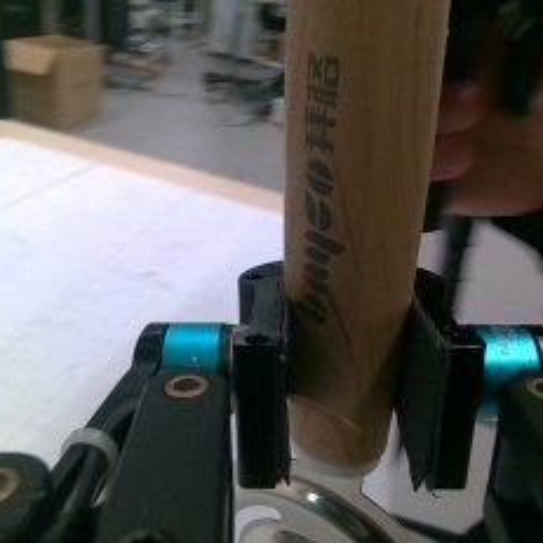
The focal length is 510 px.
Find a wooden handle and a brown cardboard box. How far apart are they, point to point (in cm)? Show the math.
Wooden handle: pixel (365, 43), depth ≈ 7.1 cm
Brown cardboard box: pixel (52, 62), depth ≈ 236.9 cm
Gap across the image ≈ 147.6 cm
Depth gap = 236.9 - 7.1 = 229.8 cm
Total distance = sqrt(gap across the image^2 + depth gap^2) = sqrt(147.6^2 + 229.8^2) = 273.1 cm
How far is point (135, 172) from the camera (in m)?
0.587
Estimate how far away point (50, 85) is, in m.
2.415
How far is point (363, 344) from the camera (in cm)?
8.8
